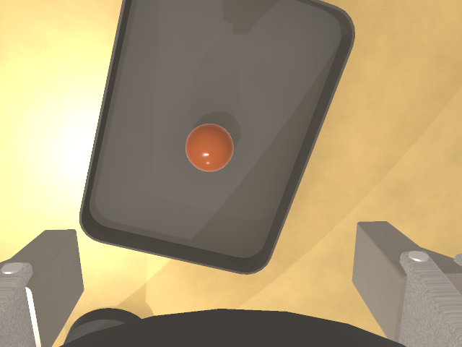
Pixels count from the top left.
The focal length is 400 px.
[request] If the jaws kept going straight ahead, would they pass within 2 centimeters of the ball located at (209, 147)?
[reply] Yes.
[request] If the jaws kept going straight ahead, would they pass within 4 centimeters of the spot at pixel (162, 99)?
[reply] No.
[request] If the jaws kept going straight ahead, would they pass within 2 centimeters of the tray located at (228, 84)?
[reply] No.
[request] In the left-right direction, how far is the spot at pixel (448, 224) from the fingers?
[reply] 23.2 centimeters to the right.
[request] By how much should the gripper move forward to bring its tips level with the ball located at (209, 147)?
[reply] 18.8 centimeters.
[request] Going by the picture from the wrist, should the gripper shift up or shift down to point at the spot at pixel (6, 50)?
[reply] Up.
